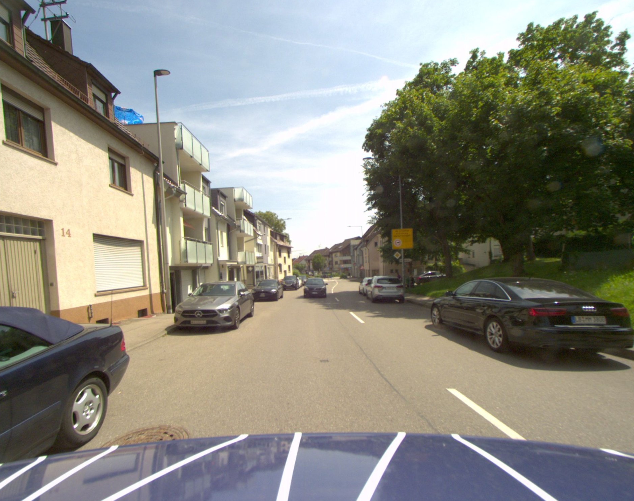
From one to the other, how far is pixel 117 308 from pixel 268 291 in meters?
10.0

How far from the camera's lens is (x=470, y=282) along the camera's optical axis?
2166 centimetres

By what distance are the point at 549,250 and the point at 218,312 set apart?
2984 centimetres

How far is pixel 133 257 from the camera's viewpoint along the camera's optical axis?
1135 centimetres

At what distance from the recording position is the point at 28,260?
7.03m

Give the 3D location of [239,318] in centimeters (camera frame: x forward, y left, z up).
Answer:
(928, 244, -213)

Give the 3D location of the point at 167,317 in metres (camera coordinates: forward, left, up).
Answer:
(12.01, 6.18, -2.75)

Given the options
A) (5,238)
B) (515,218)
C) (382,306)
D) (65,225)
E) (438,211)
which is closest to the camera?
(5,238)

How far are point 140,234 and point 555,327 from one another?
1279 cm

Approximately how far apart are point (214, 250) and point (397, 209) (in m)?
16.0

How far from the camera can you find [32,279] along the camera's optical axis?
708 centimetres

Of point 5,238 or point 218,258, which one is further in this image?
point 218,258

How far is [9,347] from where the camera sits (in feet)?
7.27

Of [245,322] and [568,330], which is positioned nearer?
[568,330]

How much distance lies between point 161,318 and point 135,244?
9.96ft

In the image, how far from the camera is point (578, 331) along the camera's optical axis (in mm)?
5019

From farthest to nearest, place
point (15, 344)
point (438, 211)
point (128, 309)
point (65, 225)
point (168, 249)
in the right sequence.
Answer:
point (438, 211) > point (168, 249) > point (128, 309) > point (65, 225) > point (15, 344)

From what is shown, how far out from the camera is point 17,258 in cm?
677

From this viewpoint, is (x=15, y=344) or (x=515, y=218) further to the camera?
(x=515, y=218)

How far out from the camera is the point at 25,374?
2.24 m

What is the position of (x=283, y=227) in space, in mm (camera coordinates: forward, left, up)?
(69896, 7978, 5081)

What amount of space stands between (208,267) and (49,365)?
18.9 meters

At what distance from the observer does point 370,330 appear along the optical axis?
9518mm
